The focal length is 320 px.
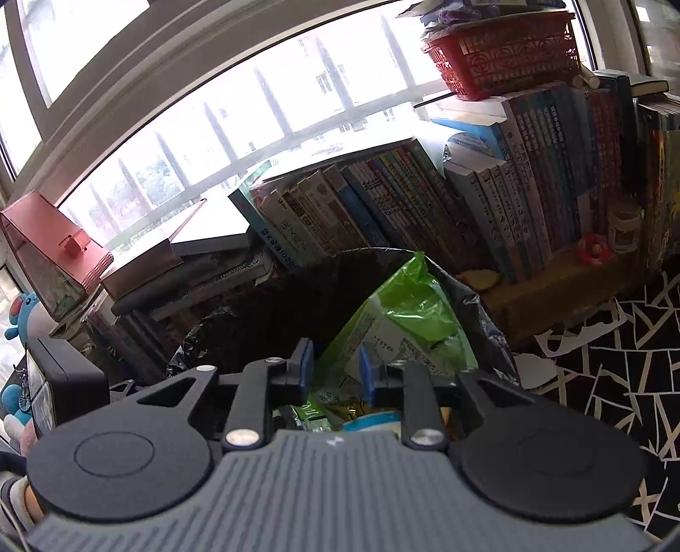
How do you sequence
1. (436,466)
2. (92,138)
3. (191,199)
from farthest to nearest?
(191,199)
(92,138)
(436,466)

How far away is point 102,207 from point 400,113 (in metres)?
0.679

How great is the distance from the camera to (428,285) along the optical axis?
22.8 cm

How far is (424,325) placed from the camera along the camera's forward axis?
0.216 metres

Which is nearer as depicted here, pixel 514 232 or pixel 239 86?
pixel 514 232

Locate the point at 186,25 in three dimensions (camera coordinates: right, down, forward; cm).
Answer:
(-21.0, -34.6, 30.5)

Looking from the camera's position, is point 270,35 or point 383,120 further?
point 383,120

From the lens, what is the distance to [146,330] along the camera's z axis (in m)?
0.409

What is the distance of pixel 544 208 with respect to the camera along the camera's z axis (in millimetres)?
327

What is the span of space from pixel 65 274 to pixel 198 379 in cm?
51.0

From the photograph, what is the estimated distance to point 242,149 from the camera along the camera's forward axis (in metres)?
0.540

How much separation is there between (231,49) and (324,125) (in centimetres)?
21.8

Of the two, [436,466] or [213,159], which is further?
[213,159]

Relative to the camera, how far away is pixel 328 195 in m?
0.359

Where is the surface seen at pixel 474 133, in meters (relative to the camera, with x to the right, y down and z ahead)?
(0.153, -0.154, 0.305)

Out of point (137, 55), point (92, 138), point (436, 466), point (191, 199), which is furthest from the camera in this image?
point (191, 199)

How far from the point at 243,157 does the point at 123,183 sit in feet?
0.954

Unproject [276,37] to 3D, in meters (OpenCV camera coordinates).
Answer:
(-0.086, -0.334, 0.354)

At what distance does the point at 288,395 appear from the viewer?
9.1 cm

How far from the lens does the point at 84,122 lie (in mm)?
376

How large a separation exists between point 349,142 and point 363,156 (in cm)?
5.4

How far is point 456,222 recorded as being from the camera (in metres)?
0.377

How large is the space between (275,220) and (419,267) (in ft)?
0.676
